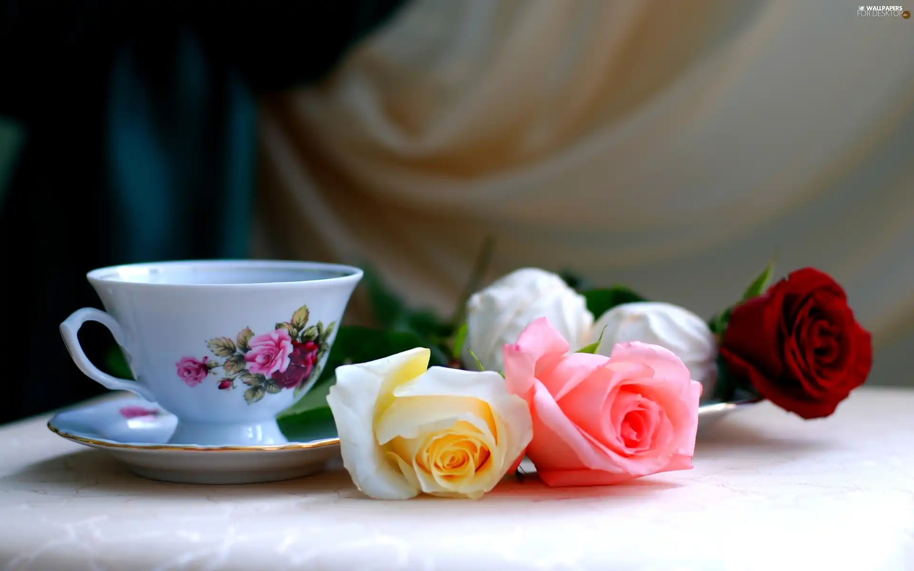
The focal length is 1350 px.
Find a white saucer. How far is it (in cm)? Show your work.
Position in the image: (193, 461)
Opposite edges: (47, 426), (338, 456)
Apparent size = √((338 - 47)² + (456 - 426)²) = 293 px
Actual size ≈ 10.7 cm
Depth = focal length × actual size / apparent size = 1350 × 10.7 / 293 = 49.3 cm
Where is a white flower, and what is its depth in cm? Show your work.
Position in the image: (426, 427)
Opposite edges: (332, 412), (528, 441)
Apparent size = √((528 - 332)² + (441 - 412)²) = 198 px
Actual size ≈ 6.8 cm
Depth = focal length × actual size / apparent size = 1350 × 6.8 / 198 = 46.4 cm
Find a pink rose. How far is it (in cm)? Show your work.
Position in the image: (602, 408)
Opposite edges: (505, 377), (694, 438)
Apparent size = √((694 - 505)² + (438 - 377)²) = 199 px
Actual size ≈ 6.9 cm
Depth = focal length × actual size / apparent size = 1350 × 6.9 / 199 = 46.8 cm
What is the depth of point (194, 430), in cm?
51.3
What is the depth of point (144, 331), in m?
0.497
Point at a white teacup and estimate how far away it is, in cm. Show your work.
Position in the image: (219, 340)
Opposite edges: (66, 342), (334, 337)
Apparent size = √((334 - 66)² + (342 - 337)²) = 268 px
Actual size ≈ 10.0 cm
Depth = focal length × actual size / apparent size = 1350 × 10.0 / 268 = 50.4 cm
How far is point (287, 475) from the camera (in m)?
0.500
